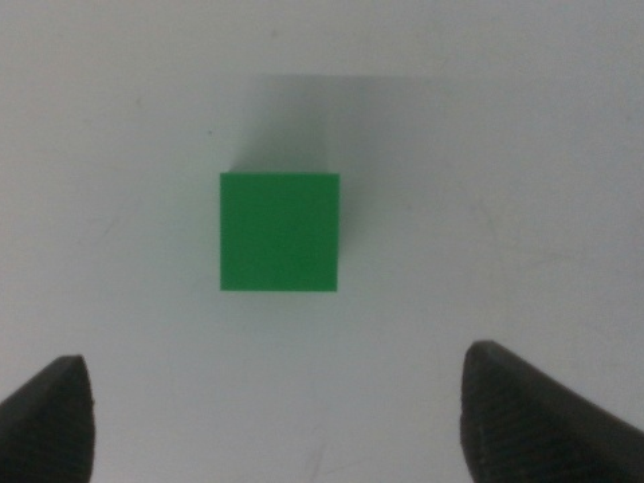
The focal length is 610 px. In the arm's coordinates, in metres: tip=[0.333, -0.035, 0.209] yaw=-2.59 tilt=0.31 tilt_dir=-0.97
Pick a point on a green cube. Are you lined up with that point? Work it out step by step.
Green cube: at (281, 231)
Spot straight below the gripper: (282, 290)
Error right in the picture ≈ 0.001 m
Error up in the picture ≈ 0.024 m
Picture right, in the arm's axes = (cos(yaw), sin(yaw)) = (cos(-2.59), sin(-2.59)) = (-0.852, -0.524)
Picture up, in the arm's axes = (-sin(yaw), cos(yaw)) = (0.524, -0.852)
Move = error right · picture right + error up · picture up = 0.001 · (-0.852, -0.524) + 0.024 · (0.524, -0.852) = (0.012, -0.021) m
New position = tip + move = (0.333, -0.035) + (0.012, -0.021) = (0.345, -0.056) m
Distance to move = √(0.012² + (-0.021)²) = 0.024 m
Lined up (within 0.02 m)? 0.024 ≥ 0.02, so no
